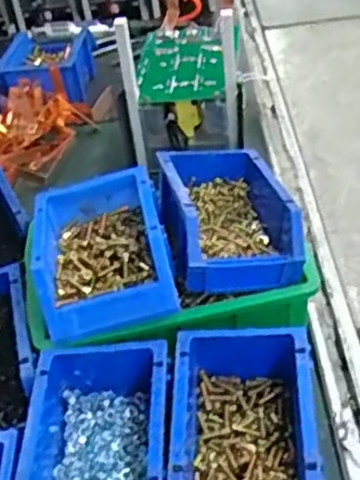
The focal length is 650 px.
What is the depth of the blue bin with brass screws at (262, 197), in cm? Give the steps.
Endpoints: (161, 221), (302, 221)
Actual size ≈ 12.5 cm
Size in pixels = 302 - 161 = 141 px
Distance from the camera = focal length · actual size / size in pixels = 650 · 12.5 / 141 = 57.6 cm
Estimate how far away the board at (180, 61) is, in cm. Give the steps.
Endpoints: (137, 65), (223, 65)
Actual size ≈ 9.5 cm
Size in pixels = 223 - 137 = 86 px
Distance from the camera = focal length · actual size / size in pixels = 650 · 9.5 / 86 = 71.8 cm
